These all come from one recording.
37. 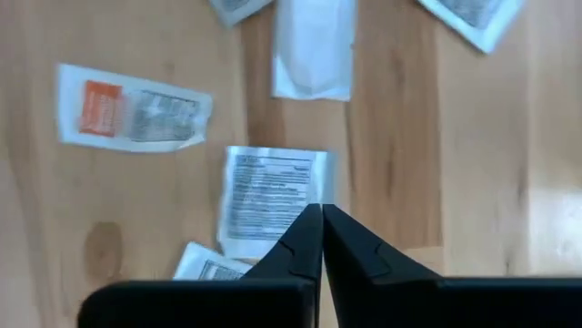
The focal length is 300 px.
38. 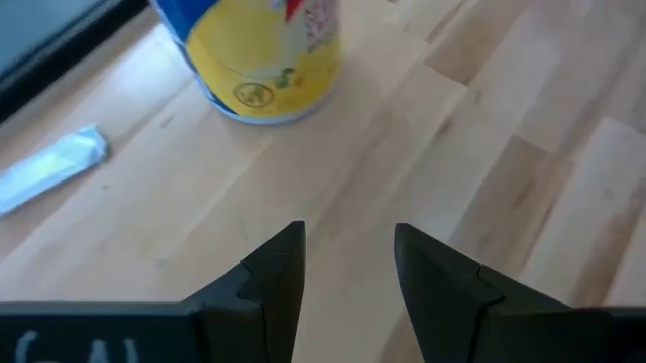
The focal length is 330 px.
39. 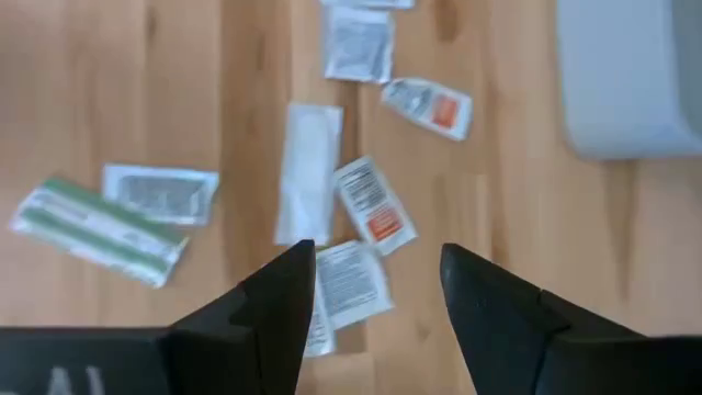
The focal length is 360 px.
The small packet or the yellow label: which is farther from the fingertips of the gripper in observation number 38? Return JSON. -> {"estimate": "small packet"}
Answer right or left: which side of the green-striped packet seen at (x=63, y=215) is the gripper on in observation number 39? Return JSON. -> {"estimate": "right"}
